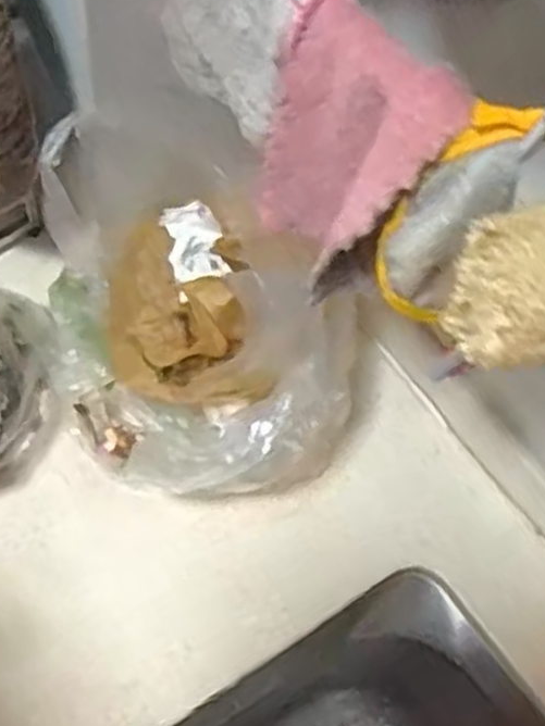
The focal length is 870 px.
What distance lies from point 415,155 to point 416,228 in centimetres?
3.6

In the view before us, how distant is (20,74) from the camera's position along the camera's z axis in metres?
1.019

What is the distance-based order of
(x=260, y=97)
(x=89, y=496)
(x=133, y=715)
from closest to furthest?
(x=260, y=97) → (x=133, y=715) → (x=89, y=496)

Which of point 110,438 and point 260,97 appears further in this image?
point 110,438

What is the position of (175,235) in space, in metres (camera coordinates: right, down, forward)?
(-0.082, -0.108, 0.730)

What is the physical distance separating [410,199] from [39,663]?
43.5cm

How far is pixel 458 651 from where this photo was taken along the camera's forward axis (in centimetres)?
69.2

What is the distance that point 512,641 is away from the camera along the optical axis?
67.4cm

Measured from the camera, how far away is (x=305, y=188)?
0.475m

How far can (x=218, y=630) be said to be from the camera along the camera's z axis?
2.100 feet

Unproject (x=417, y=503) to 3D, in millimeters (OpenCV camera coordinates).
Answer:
(116, 113, 708)

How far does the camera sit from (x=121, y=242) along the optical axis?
28.68 inches

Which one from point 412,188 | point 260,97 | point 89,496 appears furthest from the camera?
point 89,496

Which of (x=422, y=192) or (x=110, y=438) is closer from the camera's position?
(x=422, y=192)

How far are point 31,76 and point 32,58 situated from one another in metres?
0.033

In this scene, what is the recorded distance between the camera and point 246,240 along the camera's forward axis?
724 mm

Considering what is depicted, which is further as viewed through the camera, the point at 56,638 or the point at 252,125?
the point at 56,638

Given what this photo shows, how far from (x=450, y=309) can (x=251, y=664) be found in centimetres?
39.7

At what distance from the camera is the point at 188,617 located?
0.640m

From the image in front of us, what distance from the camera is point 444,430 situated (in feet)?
2.381

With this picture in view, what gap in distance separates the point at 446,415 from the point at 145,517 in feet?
0.846

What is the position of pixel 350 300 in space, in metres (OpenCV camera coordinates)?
(0.064, -0.052, 0.715)

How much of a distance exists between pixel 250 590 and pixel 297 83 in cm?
39.1
